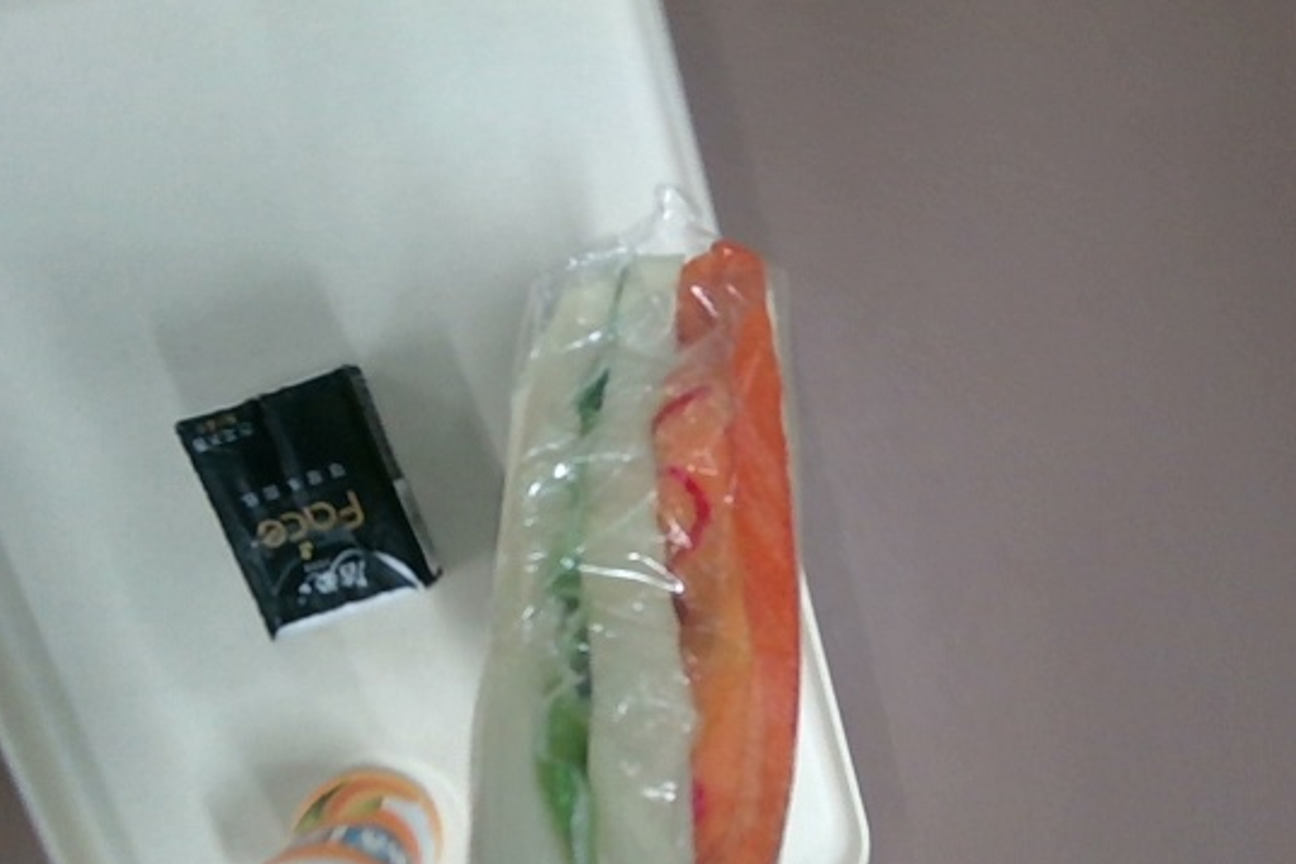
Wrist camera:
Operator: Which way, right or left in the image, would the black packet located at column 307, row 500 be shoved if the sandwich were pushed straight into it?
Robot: left
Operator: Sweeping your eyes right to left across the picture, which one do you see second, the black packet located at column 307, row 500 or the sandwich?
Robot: the black packet
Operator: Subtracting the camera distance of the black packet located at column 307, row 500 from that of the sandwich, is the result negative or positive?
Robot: negative
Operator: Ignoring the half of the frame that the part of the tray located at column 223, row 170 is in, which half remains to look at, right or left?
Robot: right
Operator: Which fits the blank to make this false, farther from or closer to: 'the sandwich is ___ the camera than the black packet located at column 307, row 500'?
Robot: farther from
